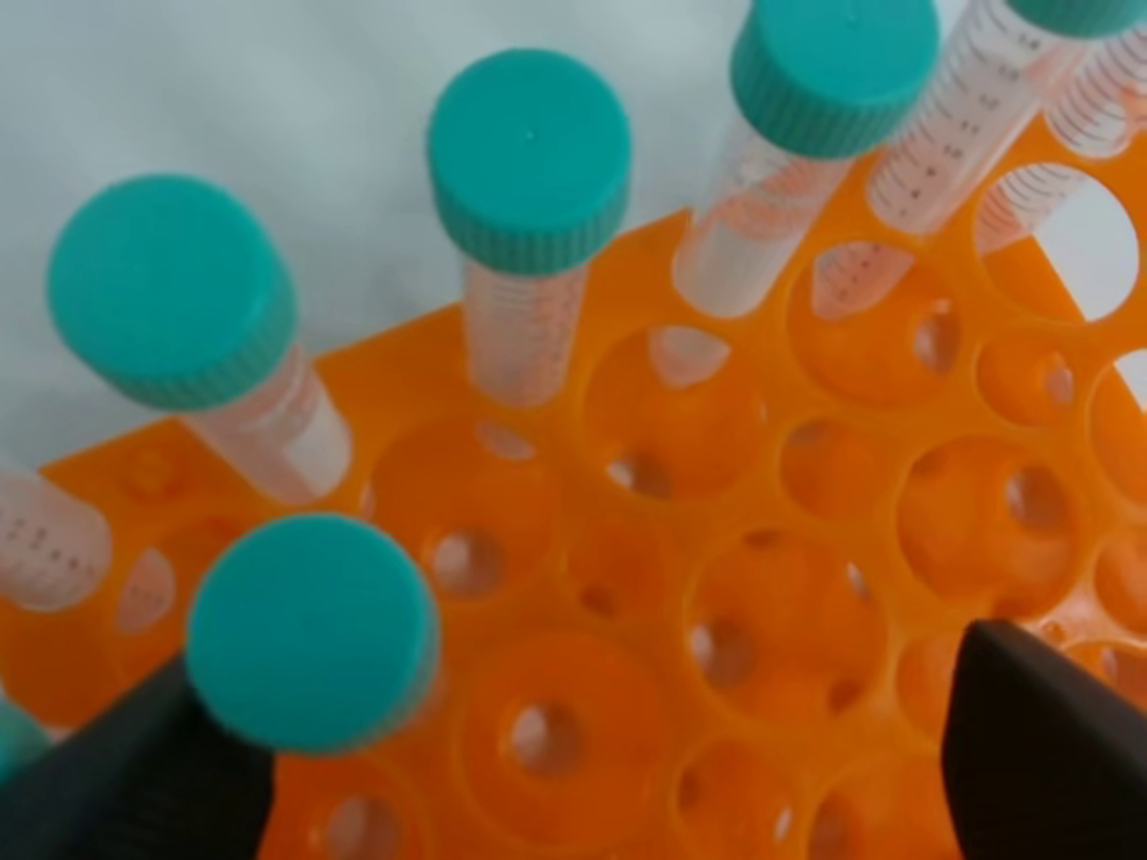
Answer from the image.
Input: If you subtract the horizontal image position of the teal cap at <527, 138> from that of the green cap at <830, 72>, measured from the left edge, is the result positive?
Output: yes
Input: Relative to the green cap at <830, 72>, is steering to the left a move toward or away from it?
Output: away from
